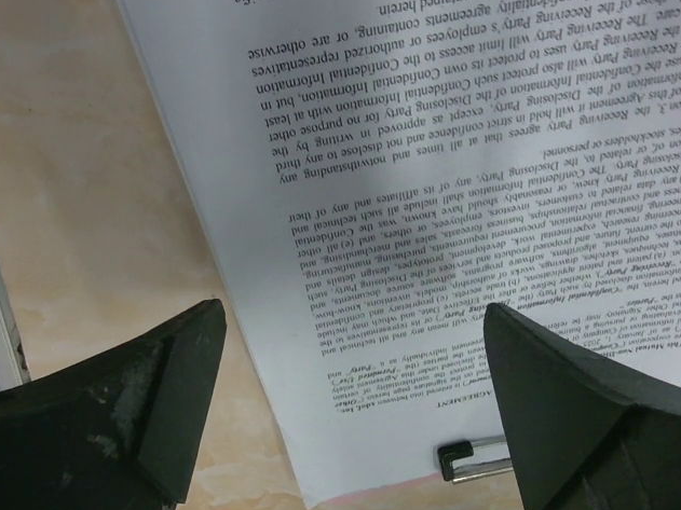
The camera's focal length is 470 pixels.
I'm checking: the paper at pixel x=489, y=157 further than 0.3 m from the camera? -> No.
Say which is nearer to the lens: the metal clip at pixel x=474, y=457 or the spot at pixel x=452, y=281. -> That's the spot at pixel x=452, y=281.
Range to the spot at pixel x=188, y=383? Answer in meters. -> Close to 0.118 m.
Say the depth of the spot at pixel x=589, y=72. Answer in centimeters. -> Approximately 13.2 cm.
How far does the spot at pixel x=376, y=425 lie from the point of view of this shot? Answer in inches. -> Its depth is about 8.0 in.
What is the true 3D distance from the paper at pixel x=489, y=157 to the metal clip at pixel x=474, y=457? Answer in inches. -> I'd say 5.8 in.
